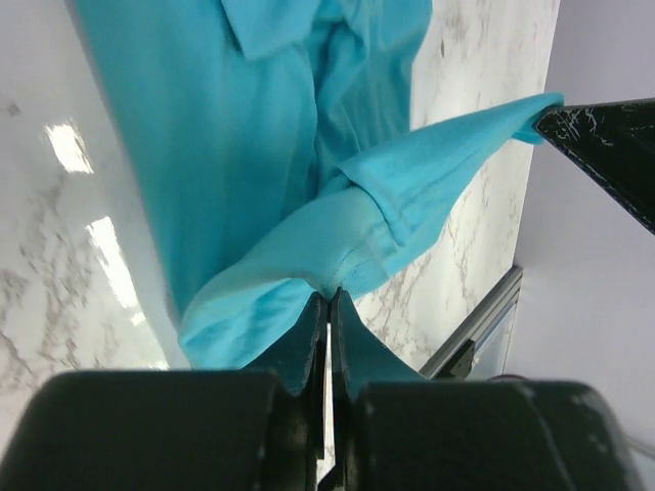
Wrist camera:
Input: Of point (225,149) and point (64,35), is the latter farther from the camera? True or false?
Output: false
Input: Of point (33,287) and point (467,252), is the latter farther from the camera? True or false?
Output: true
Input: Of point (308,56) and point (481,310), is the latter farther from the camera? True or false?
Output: true
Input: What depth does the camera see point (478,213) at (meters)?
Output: roughly 0.481 metres
